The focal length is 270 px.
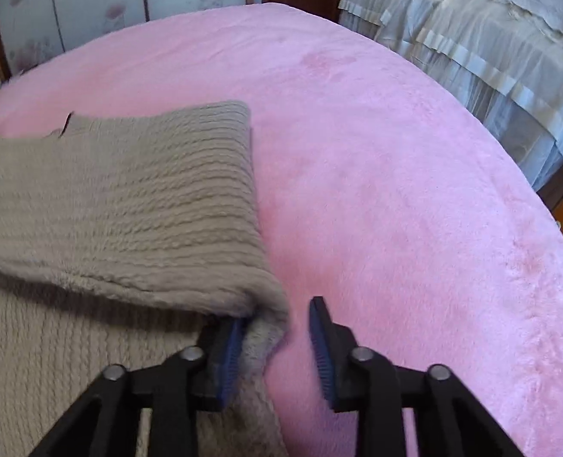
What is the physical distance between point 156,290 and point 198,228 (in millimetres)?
42

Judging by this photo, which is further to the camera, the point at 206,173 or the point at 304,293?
the point at 206,173

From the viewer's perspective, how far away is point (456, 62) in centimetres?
64.4

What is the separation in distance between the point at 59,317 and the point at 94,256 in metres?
0.047

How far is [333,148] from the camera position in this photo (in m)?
0.211

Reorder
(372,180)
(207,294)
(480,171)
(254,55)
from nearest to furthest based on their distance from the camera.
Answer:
(207,294) < (372,180) < (480,171) < (254,55)

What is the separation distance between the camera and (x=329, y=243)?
0.511ft

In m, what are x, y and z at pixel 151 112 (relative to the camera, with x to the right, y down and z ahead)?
(-0.145, -0.132, 0.251)

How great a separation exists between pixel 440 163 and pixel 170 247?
0.237 meters

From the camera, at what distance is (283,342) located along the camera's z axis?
4.83 inches

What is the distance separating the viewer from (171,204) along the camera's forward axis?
0.153 m

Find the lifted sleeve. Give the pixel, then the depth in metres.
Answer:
[111, 214], 0.151 metres

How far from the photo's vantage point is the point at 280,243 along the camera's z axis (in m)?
0.155

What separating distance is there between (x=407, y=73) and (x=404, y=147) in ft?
0.800

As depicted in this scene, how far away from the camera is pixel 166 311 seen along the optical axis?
123mm

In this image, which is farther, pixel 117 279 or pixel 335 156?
pixel 335 156

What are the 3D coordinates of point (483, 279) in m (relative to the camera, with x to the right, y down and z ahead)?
(0.144, 0.035, 0.145)

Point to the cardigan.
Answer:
(60, 369)

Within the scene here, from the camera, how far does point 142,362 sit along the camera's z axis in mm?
106
